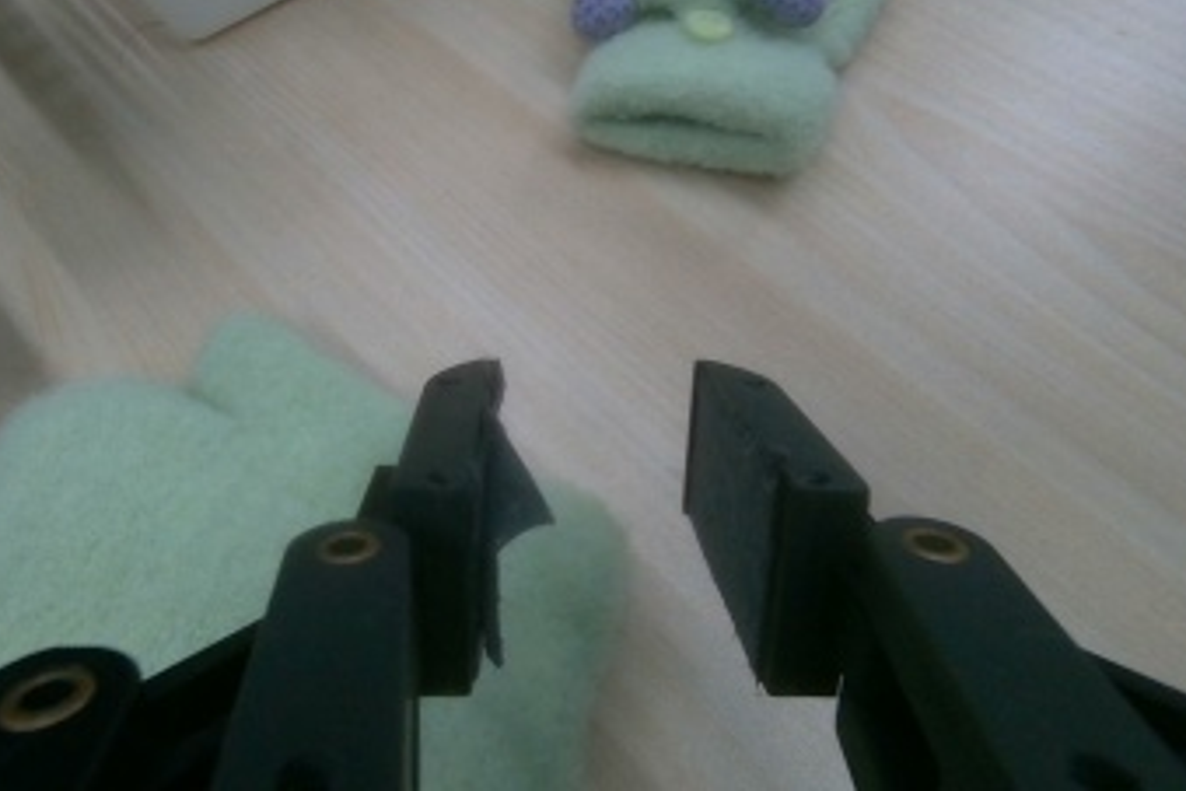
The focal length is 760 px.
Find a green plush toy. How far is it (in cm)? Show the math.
Location: (722, 29)
Edges: (586, 63), (844, 63)
Apparent size = 844 − 586 = 258 px
Real size ≈ 6.4 cm
Depth = focal length × real size ÷ apparent size = 760 × 6.4 ÷ 258 = 18.9 cm
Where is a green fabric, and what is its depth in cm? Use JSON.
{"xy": [152, 484], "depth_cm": 12.1}
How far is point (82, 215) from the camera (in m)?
0.180
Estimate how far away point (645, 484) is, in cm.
14.2
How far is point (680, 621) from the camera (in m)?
0.129
